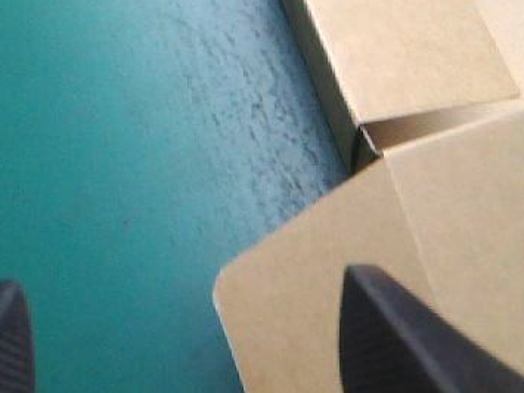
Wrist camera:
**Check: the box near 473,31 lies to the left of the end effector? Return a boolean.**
False

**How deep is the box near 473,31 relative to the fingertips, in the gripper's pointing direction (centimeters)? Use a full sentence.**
The along-axis distance from the fingertips to the box near 473,31 works out to 26.9 centimeters.

